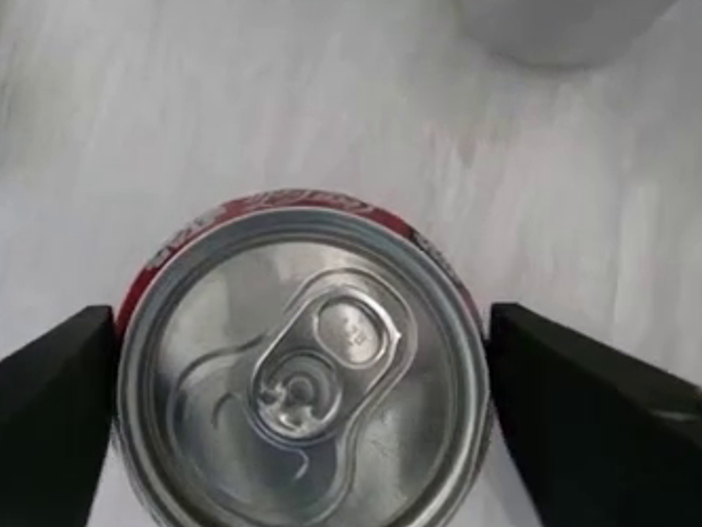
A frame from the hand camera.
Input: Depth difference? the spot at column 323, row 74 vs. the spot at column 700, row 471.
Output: 157 mm, approximately.
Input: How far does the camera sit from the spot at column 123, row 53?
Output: The depth is 226 mm.
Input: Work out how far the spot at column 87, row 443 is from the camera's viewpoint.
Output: I'd estimate 86 mm.
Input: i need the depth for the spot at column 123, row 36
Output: It's roughly 227 mm from the lens.
